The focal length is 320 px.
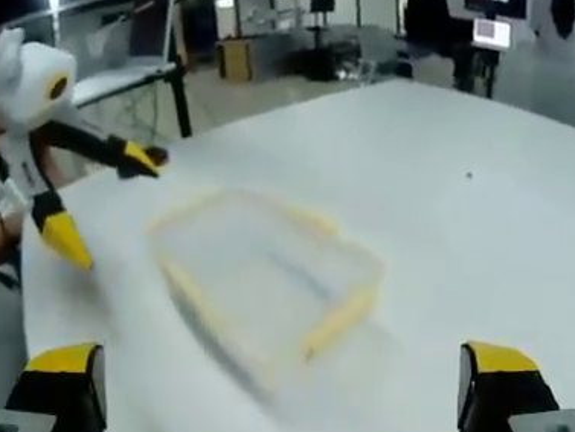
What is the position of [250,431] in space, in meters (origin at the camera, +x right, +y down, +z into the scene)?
(-0.023, 0.143, 0.179)

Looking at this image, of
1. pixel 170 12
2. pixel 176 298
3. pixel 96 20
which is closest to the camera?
pixel 176 298

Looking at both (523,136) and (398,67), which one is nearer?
(523,136)

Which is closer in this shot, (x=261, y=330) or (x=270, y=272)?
(x=261, y=330)

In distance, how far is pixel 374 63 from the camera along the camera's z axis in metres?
2.657

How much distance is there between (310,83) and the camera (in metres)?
4.182

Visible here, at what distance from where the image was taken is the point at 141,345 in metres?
0.237

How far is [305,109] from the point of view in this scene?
78.1 centimetres

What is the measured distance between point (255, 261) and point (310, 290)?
0.067m

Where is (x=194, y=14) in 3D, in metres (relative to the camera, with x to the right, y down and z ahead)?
(-1.518, -3.276, 4.384)

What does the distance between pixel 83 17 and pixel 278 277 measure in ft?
18.082

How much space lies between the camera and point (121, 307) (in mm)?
272

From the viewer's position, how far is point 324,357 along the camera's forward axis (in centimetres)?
22.7

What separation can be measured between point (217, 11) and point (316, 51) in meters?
1.815

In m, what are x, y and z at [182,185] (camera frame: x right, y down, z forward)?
(-0.160, -0.045, 0.472)

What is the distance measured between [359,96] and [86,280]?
830 millimetres

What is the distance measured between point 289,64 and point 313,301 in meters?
4.936

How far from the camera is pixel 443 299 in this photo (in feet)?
0.852

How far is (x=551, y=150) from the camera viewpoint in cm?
52.8

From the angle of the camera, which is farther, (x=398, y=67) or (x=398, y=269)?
(x=398, y=67)

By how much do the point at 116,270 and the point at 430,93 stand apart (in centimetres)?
98.6

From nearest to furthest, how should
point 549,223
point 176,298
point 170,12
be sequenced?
point 176,298 < point 549,223 < point 170,12

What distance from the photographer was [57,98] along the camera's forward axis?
0.688ft
